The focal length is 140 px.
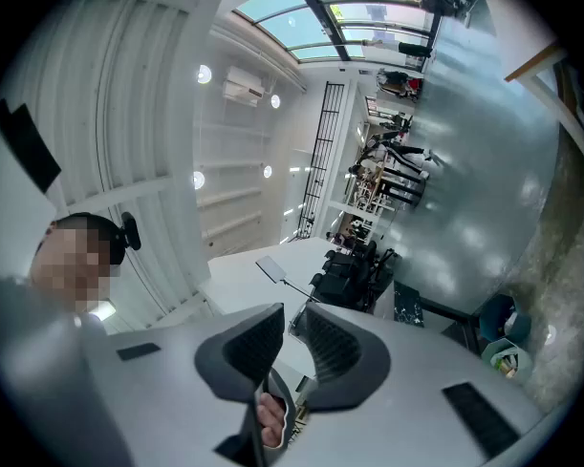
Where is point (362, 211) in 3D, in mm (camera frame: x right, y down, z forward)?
(3138, -978, 6013)

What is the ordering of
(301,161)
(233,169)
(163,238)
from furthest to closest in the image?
(301,161), (233,169), (163,238)

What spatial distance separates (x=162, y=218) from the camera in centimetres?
134.6

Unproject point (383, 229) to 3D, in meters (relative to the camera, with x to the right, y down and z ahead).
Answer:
(2.943, -0.124, 4.193)

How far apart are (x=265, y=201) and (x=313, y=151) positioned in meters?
3.955

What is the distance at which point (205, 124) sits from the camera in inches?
148.64

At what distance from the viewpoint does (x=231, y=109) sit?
13.694 ft

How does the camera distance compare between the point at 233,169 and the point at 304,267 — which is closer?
the point at 304,267

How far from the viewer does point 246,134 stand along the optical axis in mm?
5306

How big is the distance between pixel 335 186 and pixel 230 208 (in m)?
5.170

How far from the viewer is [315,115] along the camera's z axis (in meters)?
5.460

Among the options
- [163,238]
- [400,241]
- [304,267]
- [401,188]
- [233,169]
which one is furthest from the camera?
[233,169]

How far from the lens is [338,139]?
533.7 centimetres

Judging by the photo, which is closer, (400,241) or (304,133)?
(400,241)

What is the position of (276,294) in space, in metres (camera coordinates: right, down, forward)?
(-0.272, 1.091, 2.453)

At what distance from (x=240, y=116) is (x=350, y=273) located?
6.547 meters

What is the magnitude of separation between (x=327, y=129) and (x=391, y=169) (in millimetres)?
4876

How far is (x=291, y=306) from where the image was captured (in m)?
2.252

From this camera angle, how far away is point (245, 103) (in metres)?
4.243

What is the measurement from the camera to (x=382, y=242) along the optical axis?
3.661 m

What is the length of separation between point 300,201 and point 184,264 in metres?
7.865

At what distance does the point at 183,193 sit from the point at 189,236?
548mm

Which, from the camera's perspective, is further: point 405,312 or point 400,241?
point 400,241
